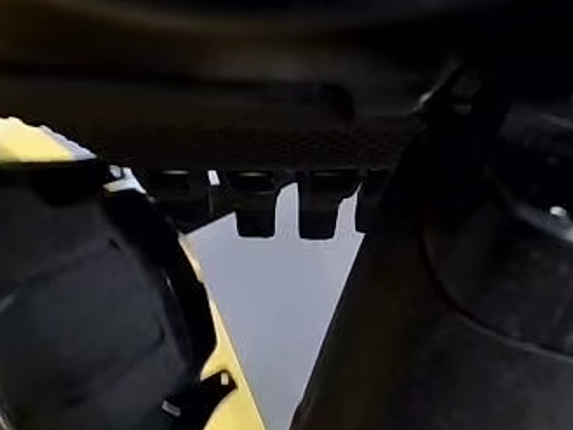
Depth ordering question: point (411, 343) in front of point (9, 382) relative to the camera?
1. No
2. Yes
2.
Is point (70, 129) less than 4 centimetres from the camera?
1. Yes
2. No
2.
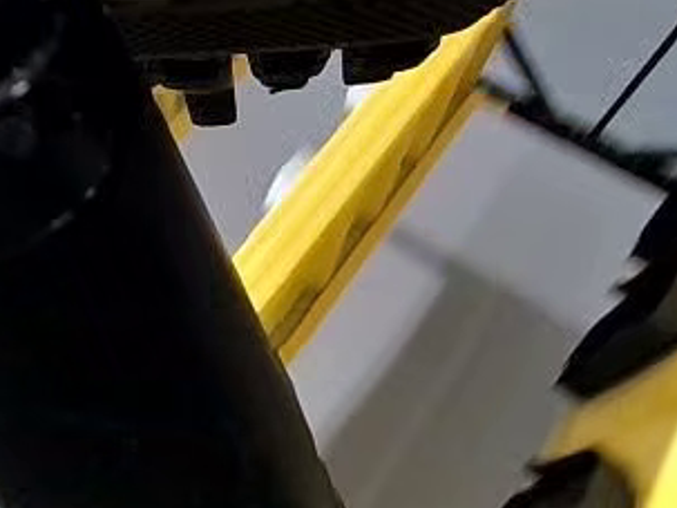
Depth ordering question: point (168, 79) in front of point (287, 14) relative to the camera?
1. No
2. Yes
1.
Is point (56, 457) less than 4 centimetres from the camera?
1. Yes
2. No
2.
